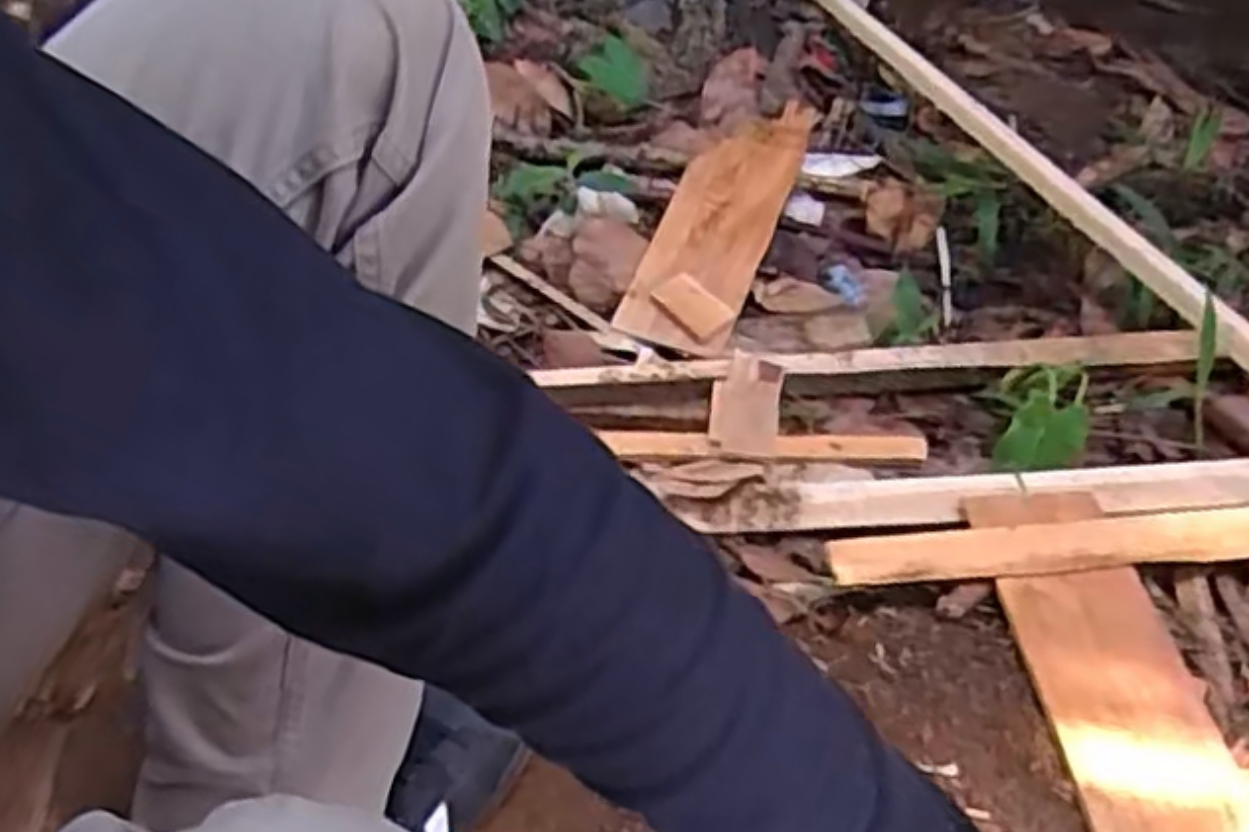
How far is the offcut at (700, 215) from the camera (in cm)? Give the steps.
Opposite edges: (787, 107), (676, 350)
Actual size ≈ 25.8 cm
Apparent size = sqrt((787 - 676)^2 + (350 - 107)^2) = 267 px
Focal length ≈ 1180 px
Distance = focal length * actual size / apparent size = 1180 * 25.8 / 267 = 114.0 cm
